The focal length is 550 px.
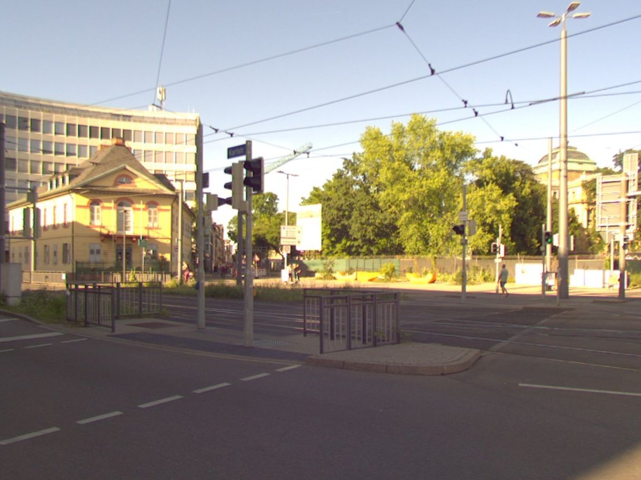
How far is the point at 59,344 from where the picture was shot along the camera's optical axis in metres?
9.42

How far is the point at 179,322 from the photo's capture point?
41.4 feet

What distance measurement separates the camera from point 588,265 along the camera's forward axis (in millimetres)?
48533

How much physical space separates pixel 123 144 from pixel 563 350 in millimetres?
61034

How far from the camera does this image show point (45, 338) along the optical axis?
33.0 ft

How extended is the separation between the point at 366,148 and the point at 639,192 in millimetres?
46928

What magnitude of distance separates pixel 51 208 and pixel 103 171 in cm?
915

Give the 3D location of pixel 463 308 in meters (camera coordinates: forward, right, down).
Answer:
(18.21, 4.71, 2.19)

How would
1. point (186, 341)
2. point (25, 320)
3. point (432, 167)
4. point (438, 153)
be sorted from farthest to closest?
point (432, 167)
point (438, 153)
point (25, 320)
point (186, 341)

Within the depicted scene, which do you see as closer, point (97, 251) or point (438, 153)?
point (97, 251)

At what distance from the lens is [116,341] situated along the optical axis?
9.55m

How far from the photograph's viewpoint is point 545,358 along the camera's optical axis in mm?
8468

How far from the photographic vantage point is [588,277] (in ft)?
153

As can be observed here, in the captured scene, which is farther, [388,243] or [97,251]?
[388,243]

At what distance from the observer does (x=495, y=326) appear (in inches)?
510

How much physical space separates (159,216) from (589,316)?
162 feet

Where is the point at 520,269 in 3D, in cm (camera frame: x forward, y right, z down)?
(5065, 1818, 260)

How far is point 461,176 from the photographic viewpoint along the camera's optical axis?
73379 millimetres

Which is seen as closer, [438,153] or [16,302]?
[16,302]

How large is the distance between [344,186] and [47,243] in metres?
39.7

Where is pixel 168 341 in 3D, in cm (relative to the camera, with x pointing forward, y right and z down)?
(964, -268, 174)

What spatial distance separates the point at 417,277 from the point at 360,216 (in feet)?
81.6

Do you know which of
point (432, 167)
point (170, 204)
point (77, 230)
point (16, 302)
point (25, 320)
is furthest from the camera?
point (432, 167)
